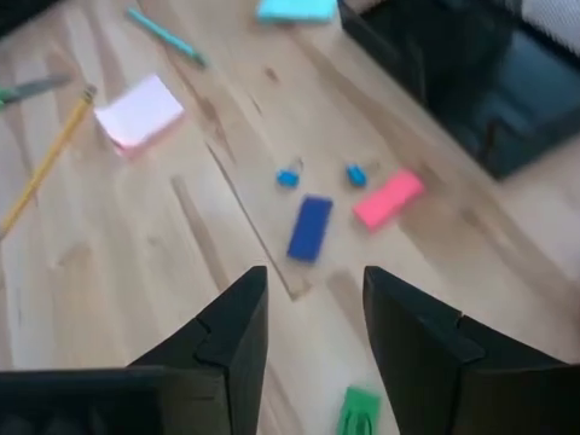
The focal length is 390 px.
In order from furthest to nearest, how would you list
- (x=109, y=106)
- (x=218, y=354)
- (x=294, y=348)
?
(x=109, y=106) > (x=294, y=348) > (x=218, y=354)

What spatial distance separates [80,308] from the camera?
31.3 centimetres

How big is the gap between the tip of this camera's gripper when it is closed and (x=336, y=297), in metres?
0.153

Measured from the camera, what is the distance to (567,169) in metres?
0.249

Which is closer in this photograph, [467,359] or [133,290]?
[467,359]

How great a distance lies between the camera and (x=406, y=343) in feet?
0.260

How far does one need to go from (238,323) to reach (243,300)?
0.035 feet

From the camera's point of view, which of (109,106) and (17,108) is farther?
(17,108)

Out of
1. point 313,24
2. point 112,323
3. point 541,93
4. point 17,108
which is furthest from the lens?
point 17,108

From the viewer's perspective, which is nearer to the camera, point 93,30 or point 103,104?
point 103,104

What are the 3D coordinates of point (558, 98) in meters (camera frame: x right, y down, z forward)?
(0.185, -0.082, 0.268)

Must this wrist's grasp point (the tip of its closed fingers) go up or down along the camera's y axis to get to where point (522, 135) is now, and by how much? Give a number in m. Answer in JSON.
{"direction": "up", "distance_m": 0.067}

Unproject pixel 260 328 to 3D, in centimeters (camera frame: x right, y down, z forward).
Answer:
(-0.6, 2.3, 8.3)

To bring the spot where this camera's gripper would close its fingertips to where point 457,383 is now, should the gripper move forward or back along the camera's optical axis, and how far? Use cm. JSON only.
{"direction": "back", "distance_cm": 4.7}

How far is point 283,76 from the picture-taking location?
1.166ft

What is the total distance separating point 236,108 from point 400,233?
0.189 m

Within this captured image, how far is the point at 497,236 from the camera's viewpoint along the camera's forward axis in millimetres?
244

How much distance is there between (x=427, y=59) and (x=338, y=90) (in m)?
0.079

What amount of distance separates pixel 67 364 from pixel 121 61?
323mm

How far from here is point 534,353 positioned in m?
0.064

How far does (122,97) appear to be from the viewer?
407mm

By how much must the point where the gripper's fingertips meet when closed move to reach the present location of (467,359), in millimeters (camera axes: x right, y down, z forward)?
(18, 4, -48)

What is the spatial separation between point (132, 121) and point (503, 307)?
0.352 meters

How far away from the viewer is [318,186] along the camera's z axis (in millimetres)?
296

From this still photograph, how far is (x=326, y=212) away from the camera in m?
0.277

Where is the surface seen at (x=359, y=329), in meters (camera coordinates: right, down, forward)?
(0.043, 0.069, 0.245)

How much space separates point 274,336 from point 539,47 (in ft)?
0.935
